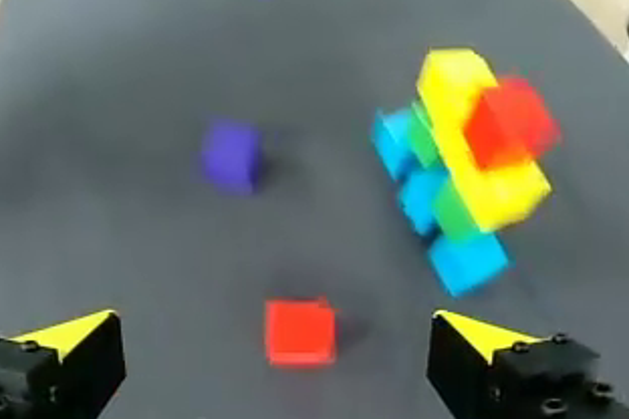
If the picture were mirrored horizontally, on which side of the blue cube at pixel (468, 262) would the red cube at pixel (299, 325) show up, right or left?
Right.
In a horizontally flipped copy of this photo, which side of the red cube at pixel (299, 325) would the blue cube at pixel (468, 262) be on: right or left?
Left.
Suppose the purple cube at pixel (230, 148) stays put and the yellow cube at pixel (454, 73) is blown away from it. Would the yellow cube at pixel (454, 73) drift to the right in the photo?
Yes.
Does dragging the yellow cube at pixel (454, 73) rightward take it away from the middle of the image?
Yes.
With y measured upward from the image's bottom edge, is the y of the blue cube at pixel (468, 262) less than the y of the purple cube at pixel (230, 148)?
Yes.
